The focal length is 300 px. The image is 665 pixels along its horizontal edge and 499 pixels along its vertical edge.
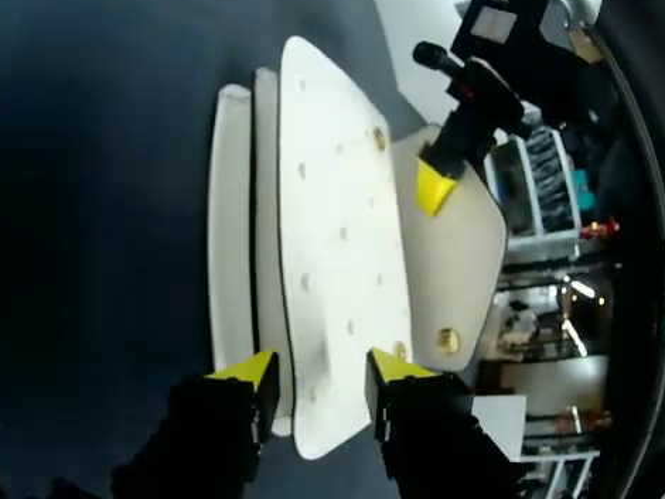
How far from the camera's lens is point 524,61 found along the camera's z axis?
0.127 metres

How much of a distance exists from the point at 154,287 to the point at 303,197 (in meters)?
0.078

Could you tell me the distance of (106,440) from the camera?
8.2 centimetres

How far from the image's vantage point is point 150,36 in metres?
0.113

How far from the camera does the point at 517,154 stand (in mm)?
2254

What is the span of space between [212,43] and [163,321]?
17.0 centimetres

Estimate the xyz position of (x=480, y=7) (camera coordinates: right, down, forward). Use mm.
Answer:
(100, -158, 131)

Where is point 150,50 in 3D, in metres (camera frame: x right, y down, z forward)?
(-0.098, -0.109, 0.114)

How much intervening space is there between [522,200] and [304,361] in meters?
2.724

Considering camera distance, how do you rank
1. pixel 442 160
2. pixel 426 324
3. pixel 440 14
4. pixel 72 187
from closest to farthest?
1. pixel 72 187
2. pixel 442 160
3. pixel 426 324
4. pixel 440 14

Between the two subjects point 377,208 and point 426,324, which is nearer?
point 377,208

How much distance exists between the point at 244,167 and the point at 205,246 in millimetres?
47

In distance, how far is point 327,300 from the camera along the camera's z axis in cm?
12.8

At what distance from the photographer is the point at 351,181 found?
15.6 cm

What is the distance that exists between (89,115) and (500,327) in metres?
4.186

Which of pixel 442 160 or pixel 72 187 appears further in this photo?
pixel 442 160

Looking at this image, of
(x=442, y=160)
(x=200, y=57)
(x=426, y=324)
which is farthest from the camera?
(x=426, y=324)

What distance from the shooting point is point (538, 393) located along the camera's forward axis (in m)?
2.817

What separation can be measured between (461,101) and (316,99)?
0.102m

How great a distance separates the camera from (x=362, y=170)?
0.552 ft

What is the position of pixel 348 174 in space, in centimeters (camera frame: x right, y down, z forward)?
(0.9, -3.9, 15.5)

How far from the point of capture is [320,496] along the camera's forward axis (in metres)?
0.181
